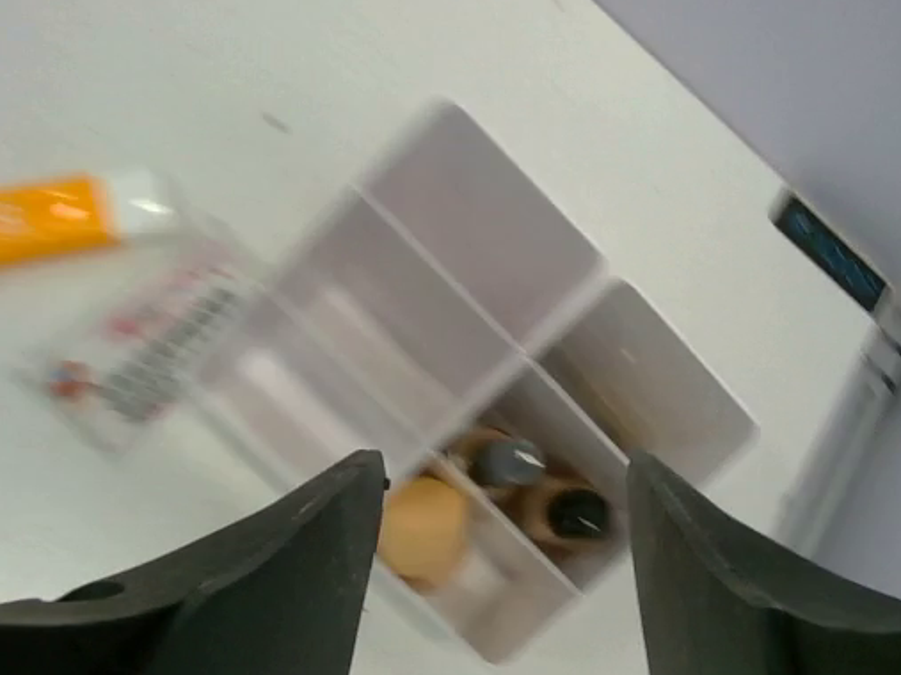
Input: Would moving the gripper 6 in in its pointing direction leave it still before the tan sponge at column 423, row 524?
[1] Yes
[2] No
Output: 2
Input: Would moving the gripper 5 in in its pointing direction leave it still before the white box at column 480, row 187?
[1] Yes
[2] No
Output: 1
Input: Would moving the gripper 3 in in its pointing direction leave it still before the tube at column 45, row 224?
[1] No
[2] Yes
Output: 2
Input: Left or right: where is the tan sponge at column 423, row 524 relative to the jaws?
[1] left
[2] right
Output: 1
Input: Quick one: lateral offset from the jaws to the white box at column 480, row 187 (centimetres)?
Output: left: 1.6 cm
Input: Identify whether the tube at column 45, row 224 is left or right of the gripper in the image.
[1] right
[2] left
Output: 2
